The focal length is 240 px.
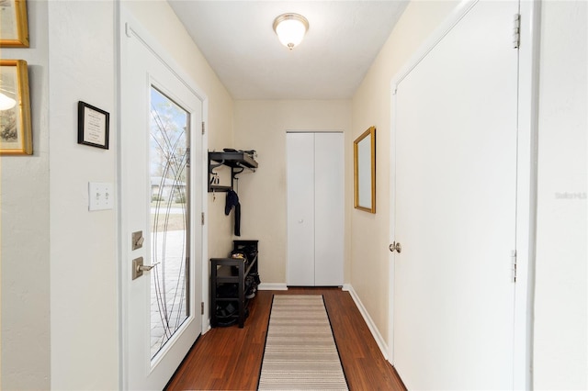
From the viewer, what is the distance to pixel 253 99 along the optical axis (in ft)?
10.7

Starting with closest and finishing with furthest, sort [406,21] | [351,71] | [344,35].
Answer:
[406,21], [344,35], [351,71]

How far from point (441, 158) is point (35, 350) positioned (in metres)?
1.83

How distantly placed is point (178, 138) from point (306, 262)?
7.49ft

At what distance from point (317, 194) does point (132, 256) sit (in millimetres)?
2390

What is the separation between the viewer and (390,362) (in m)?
1.81

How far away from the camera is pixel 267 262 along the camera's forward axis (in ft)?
10.9

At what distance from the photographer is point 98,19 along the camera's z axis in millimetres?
1033

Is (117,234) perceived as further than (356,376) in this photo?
No

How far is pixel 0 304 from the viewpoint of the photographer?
30.9 inches

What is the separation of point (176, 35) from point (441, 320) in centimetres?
242

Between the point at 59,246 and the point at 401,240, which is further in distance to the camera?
the point at 401,240

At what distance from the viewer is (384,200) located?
198 centimetres

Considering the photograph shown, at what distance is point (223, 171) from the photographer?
2.82m

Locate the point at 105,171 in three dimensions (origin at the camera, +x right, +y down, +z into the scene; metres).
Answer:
(-0.85, -0.11, 1.07)

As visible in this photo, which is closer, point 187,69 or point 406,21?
point 406,21

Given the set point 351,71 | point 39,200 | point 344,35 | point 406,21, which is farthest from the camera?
point 351,71

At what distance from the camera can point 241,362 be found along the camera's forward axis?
6.09 feet

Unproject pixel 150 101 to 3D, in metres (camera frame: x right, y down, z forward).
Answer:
(-0.86, -0.56, 1.44)

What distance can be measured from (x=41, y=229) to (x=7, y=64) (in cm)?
55

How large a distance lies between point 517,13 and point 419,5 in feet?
2.77

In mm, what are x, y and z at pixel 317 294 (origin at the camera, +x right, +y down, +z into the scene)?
(306, 1290, 3125)

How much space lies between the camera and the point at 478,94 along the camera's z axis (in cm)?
97
